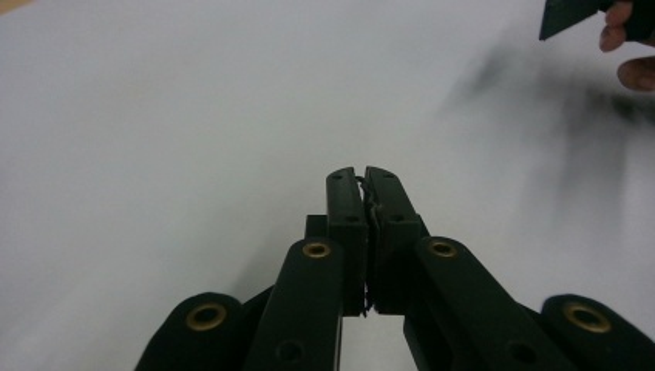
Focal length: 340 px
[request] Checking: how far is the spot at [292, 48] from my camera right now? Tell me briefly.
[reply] Maybe 10.7 in.
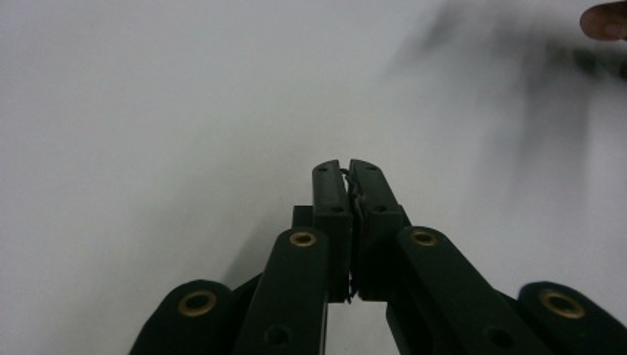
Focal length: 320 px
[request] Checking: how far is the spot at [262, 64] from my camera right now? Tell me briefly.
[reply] Maybe 8.0 in.
